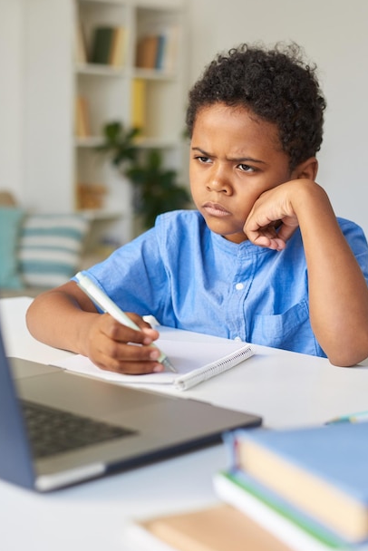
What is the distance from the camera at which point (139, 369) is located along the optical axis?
1072 millimetres

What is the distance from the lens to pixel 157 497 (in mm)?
690

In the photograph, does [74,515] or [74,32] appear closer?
[74,515]

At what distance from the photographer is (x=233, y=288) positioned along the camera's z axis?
1.54 metres

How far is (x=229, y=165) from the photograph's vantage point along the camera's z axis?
1.43 meters

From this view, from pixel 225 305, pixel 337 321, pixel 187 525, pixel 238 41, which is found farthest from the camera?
pixel 238 41

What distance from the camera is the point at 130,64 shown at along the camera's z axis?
4.67 m

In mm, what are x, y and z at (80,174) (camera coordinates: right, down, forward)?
(-592, -576, 4865)

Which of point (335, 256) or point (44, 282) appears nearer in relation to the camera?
point (335, 256)

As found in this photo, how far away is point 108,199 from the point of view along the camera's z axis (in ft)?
15.9

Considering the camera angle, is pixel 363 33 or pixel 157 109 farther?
pixel 157 109

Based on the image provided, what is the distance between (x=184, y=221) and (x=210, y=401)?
2.30 ft

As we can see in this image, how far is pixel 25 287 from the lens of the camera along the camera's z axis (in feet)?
13.1

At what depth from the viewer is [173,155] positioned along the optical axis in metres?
5.02

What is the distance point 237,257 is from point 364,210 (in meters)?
2.62

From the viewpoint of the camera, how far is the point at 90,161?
4861mm

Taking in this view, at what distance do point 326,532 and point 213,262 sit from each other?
107cm

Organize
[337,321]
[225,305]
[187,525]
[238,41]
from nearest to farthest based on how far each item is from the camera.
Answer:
[187,525] → [337,321] → [225,305] → [238,41]

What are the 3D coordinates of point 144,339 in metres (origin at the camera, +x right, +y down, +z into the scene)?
(-0.05, 0.08, 1.09)

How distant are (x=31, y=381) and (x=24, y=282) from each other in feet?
9.97

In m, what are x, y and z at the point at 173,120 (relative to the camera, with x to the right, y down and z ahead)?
(-0.06, -0.91, 5.02)

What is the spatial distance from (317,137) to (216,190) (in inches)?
11.9

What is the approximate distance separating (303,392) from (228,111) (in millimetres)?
611
